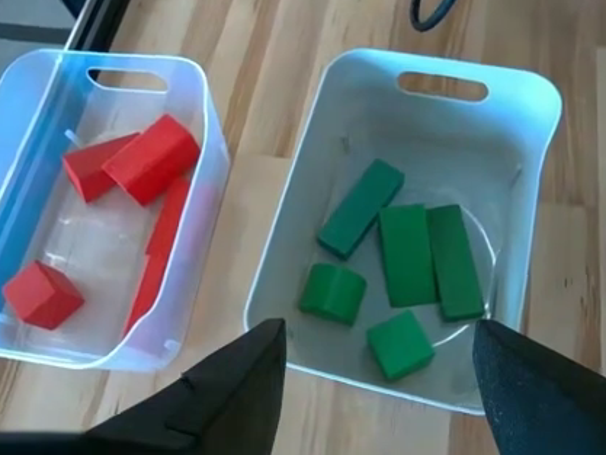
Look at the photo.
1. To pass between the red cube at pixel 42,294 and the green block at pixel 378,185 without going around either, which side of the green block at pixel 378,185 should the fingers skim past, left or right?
Left.
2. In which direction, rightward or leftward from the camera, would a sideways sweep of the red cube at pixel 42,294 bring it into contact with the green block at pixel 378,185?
Rightward.
